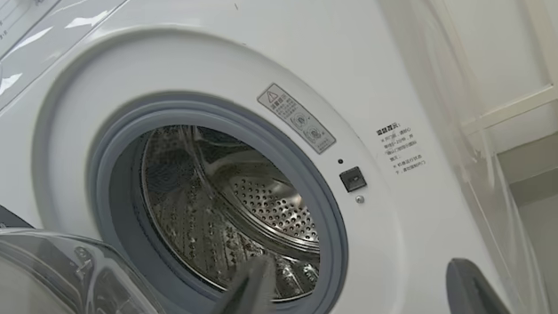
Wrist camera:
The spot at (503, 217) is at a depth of 0.505 m.
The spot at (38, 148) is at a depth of 0.534 m.
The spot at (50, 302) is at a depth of 0.365 m.
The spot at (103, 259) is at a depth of 0.430 m.
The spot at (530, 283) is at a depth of 0.526 m.
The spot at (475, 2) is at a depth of 1.049 m.
